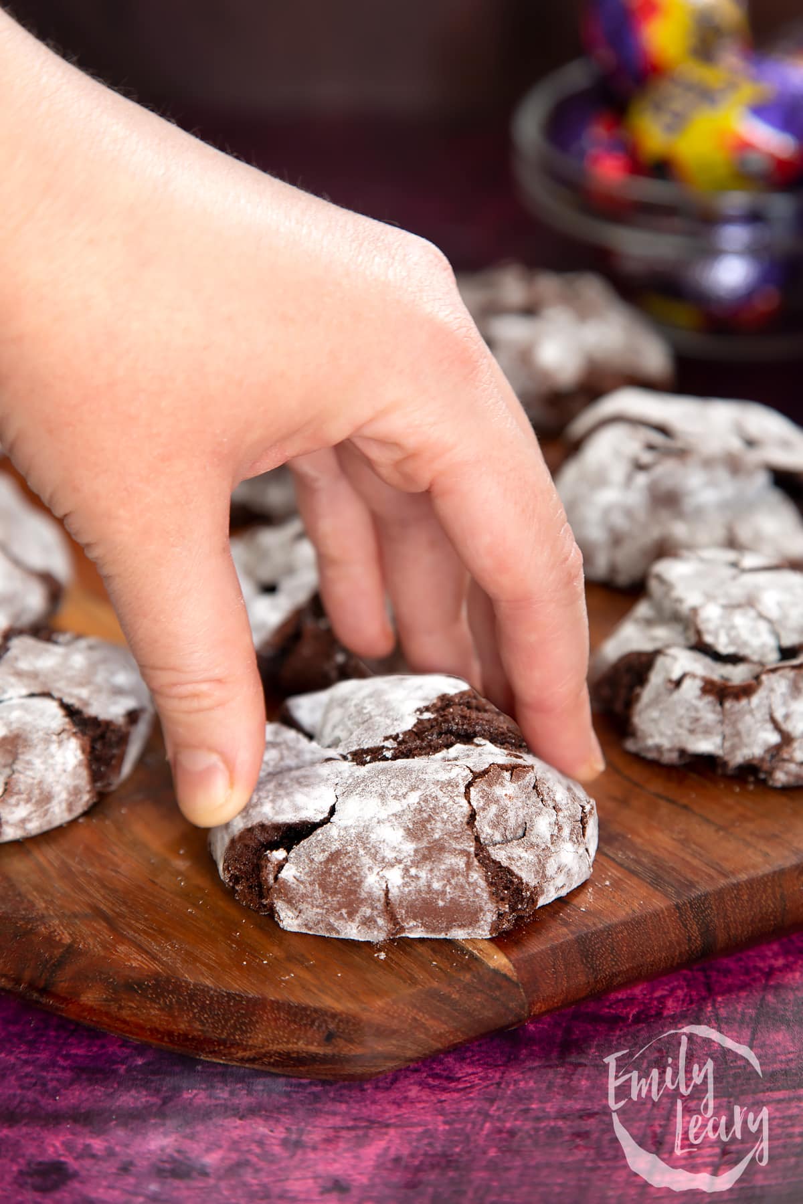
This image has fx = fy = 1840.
Range to the chocolate crinkle cookie located at (402, 817), in millimetres? Answer: 328
Longest side of the chocolate crinkle cookie located at (402, 817) — how long, in millimetres? Answer: 68
